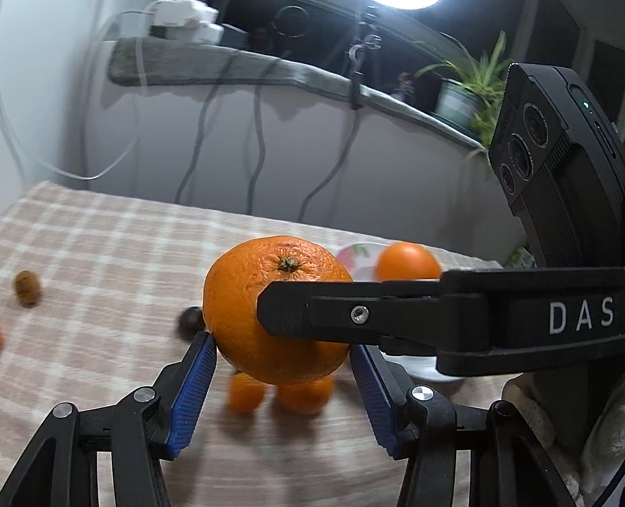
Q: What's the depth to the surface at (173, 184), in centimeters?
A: 48.7 centimeters
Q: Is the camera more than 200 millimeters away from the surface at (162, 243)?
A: Yes
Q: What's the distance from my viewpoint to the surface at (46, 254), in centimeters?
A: 18.8 centimeters
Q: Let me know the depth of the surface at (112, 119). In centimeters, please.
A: 37.8 centimeters
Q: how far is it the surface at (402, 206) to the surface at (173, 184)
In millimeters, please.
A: 476 millimeters
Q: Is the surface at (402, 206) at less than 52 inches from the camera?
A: Yes
